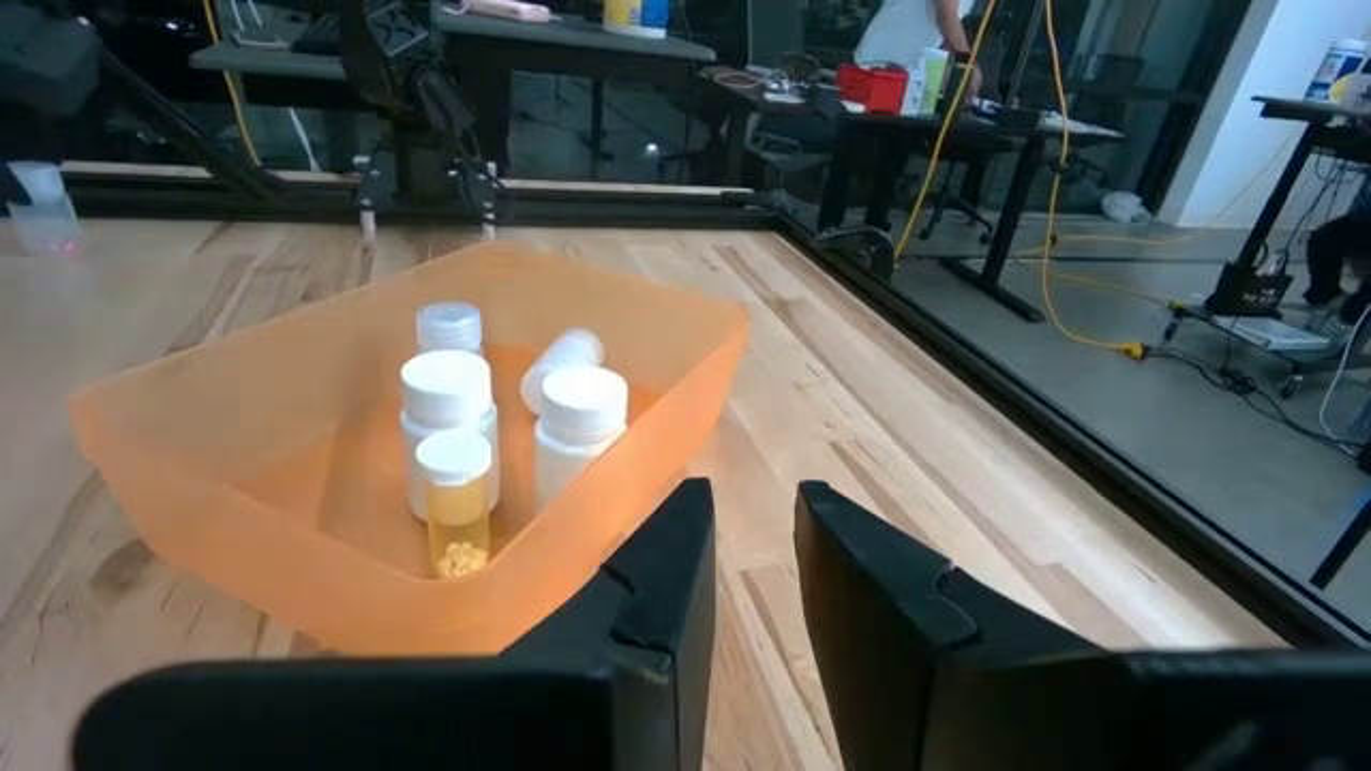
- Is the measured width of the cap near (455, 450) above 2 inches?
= No.
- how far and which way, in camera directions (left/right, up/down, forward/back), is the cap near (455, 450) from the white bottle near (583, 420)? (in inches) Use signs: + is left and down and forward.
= [+1.7, +0.4, -1.0]
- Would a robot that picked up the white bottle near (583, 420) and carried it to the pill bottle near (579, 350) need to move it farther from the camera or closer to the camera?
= farther
